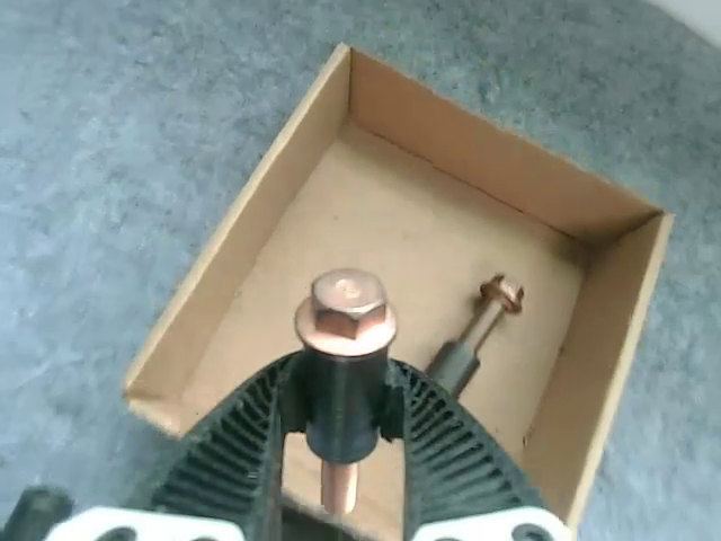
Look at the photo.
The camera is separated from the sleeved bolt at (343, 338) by 9.3 cm.
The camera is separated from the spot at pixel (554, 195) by 22.5 cm.
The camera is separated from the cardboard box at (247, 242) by 20.3 cm.
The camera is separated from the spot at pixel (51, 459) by 19.9 cm.
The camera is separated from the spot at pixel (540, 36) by 28.0 cm.
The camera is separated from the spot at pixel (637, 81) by 27.9 cm.
